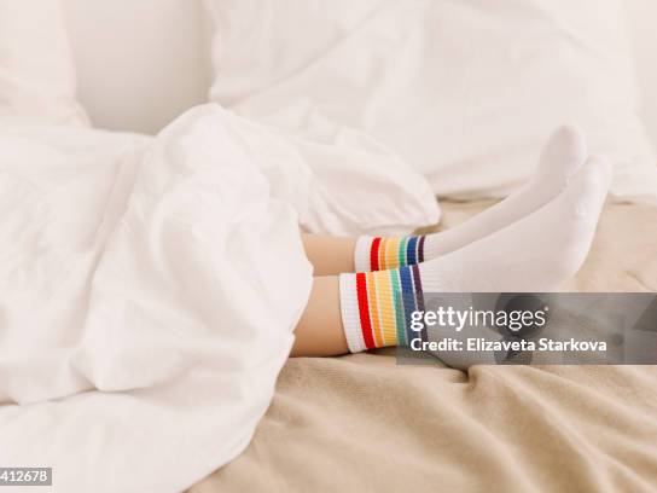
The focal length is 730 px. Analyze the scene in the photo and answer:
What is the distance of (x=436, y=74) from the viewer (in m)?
1.18

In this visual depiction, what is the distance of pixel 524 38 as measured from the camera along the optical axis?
3.79ft

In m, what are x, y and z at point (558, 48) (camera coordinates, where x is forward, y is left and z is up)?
(1.15, -0.36, 0.31)

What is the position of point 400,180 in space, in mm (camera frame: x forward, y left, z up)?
(1044, -103, 95)

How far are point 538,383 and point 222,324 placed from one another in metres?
0.30

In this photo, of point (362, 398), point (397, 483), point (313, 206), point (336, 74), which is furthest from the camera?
point (336, 74)

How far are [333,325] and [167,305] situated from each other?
7.1 inches

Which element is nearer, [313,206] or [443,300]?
[443,300]

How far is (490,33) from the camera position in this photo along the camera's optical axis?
45.9 inches

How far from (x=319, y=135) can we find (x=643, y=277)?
0.51m

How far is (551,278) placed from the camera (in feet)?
2.46

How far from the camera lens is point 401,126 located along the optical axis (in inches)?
45.7

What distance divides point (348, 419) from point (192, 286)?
18 centimetres

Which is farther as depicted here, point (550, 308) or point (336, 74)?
point (336, 74)

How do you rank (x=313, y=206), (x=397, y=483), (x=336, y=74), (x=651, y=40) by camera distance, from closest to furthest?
(x=397, y=483), (x=313, y=206), (x=336, y=74), (x=651, y=40)

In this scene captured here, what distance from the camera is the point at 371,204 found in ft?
3.42

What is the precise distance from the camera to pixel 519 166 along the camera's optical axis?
115 cm

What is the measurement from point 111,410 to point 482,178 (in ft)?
2.41

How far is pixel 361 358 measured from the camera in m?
0.75

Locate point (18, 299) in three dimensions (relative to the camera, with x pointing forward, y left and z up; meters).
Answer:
(0.66, 0.28, -0.05)

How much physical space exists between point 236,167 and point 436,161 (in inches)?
16.8

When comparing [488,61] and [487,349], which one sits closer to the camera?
[487,349]

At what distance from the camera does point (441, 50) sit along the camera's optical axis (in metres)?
1.19
